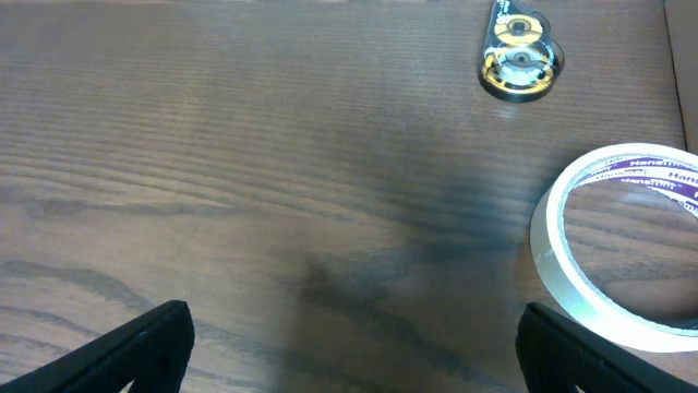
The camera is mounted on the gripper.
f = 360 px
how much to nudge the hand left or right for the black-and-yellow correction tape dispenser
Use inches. right: 4.1 in
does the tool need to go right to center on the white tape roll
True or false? true
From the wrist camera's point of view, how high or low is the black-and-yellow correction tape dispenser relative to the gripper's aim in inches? up: 2.1 in
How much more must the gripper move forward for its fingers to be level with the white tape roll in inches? 3.4 in
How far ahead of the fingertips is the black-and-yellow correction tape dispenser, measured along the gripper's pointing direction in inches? 6.1 in
